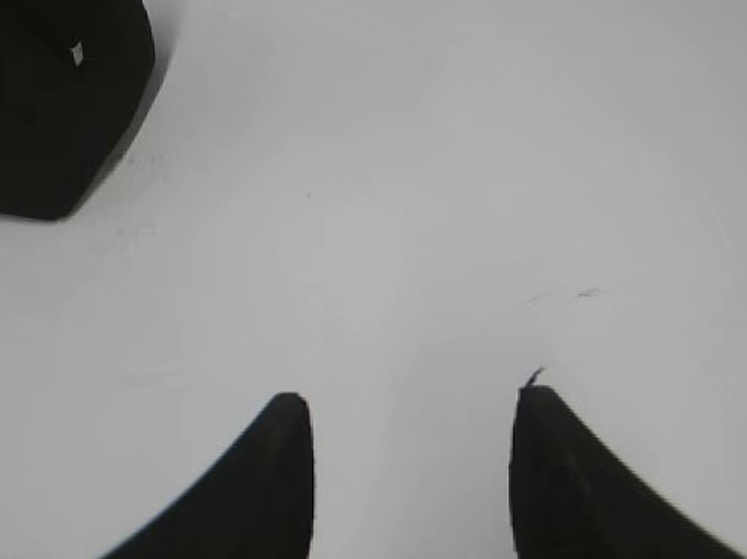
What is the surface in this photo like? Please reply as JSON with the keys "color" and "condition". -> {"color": "light gray or white", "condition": "mostly plain, with a few dark marks and faint scuffs"}
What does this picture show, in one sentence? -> Two dark gripper fingers are held over a mostly bare, pale surface, with part of a black object showing at the upper left.
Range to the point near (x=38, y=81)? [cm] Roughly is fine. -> 38
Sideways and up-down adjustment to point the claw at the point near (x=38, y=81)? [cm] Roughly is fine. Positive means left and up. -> (19, 2)
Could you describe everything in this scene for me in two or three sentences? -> A plain, pale surface with a few dark marks and scuffs fills most of the view. A dark object with a small light mark on it is partly visible in the top left corner. Two dark gripper fingers reach in from the bottom edge.
